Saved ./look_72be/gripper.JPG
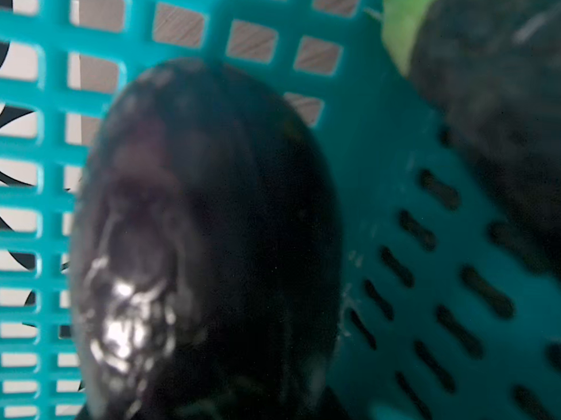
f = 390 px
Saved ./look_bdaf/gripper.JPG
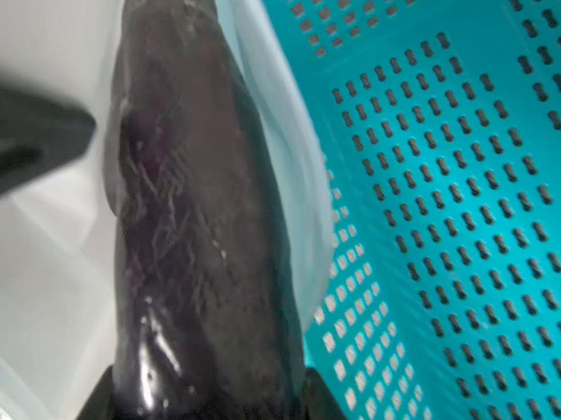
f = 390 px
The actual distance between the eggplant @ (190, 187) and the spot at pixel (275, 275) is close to 2.2 centimeters.
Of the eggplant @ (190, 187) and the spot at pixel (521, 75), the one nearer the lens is the eggplant @ (190, 187).
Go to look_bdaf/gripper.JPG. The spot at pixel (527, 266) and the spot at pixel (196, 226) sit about 20.9 centimeters from each other.
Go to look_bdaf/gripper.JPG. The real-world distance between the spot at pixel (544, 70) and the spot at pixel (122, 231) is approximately 22.7 centimeters.
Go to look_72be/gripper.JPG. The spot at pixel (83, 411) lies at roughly 7.8 centimeters from the camera.
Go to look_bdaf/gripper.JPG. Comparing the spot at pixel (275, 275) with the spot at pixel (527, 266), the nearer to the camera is the spot at pixel (275, 275).
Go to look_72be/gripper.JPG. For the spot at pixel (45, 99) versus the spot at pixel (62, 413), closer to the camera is the spot at pixel (45, 99).
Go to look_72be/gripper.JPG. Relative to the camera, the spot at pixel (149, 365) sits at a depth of 5.7 centimeters.
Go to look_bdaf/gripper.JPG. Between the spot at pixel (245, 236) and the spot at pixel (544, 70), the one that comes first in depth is the spot at pixel (245, 236).
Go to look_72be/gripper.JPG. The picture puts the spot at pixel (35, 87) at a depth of 6.3 centimeters.
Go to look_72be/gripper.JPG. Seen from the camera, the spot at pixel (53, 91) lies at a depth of 6.4 centimeters.
